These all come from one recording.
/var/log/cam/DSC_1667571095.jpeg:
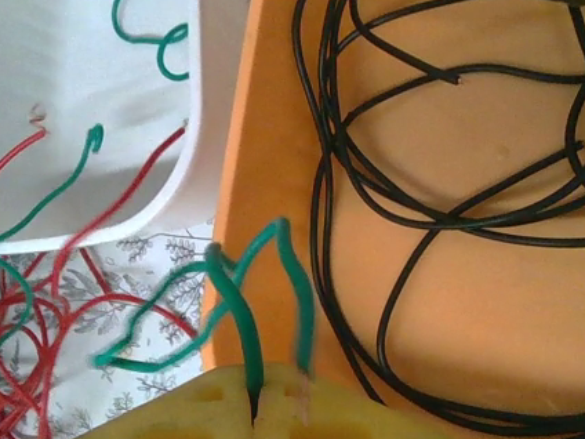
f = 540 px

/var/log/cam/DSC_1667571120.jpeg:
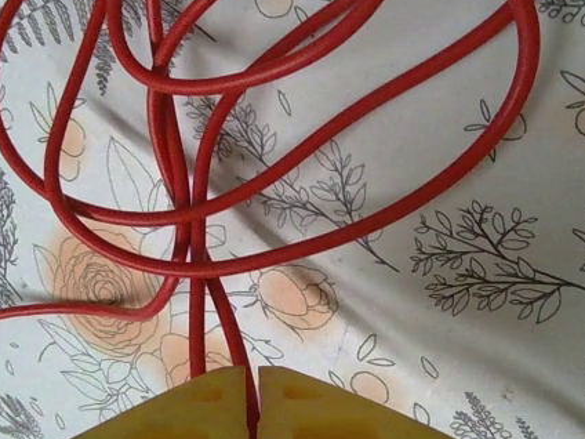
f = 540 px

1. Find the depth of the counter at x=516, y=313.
Approx. 4.3 inches.
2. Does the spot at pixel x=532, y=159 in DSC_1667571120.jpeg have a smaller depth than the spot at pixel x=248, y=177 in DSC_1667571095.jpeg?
Yes.
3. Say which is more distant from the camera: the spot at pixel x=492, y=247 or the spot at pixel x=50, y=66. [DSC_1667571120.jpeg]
The spot at pixel x=50, y=66.
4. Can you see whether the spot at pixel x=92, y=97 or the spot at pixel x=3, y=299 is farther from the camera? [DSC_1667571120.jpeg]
The spot at pixel x=3, y=299.
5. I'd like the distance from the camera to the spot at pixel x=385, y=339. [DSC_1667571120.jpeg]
Approx. 4.7 inches.
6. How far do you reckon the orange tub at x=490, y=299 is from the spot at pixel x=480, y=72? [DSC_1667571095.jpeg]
Approx. 3.4 inches.
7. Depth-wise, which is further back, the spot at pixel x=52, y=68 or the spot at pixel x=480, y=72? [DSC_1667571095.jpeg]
The spot at pixel x=52, y=68.
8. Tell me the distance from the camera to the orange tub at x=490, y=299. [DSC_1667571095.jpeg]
Approx. 8.1 inches.
